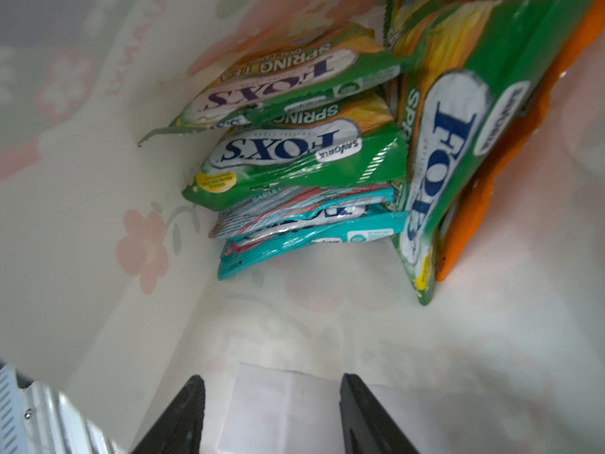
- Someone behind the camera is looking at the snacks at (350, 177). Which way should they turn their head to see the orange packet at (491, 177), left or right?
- Right.
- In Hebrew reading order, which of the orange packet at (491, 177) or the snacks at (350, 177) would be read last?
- The snacks.
